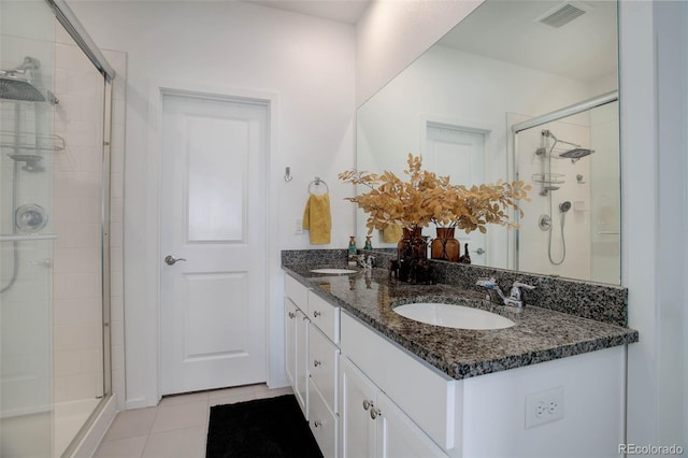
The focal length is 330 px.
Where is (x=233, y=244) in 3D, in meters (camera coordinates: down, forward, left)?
(0.11, 2.27, 0.76)

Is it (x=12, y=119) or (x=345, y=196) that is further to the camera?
(x=345, y=196)

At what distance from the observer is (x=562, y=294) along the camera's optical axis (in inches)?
39.0

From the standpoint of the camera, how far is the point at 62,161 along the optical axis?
177cm

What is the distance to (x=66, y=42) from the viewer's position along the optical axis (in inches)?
65.7

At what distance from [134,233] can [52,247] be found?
0.59 m

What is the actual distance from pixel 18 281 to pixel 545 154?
1931 millimetres

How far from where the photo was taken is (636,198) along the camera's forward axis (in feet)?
2.75

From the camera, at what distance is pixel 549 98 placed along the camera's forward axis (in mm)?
1089

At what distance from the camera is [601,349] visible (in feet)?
2.59

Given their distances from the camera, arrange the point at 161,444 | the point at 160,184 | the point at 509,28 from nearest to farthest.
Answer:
the point at 509,28 → the point at 161,444 → the point at 160,184

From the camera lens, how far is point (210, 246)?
222 centimetres

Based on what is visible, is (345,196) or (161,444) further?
(345,196)

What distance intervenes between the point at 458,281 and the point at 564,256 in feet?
1.55

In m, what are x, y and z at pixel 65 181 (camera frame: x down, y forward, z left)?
(-0.26, 1.80, 1.52)

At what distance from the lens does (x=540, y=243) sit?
113 centimetres

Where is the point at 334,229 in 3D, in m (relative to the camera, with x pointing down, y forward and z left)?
(0.00, 2.44, 0.07)

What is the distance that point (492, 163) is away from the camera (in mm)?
1331

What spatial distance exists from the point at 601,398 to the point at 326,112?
7.22ft

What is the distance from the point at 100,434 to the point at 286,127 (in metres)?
2.07

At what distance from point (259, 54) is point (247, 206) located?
106 centimetres

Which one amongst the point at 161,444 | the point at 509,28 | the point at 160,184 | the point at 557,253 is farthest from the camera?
the point at 160,184

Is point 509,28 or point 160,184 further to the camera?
point 160,184
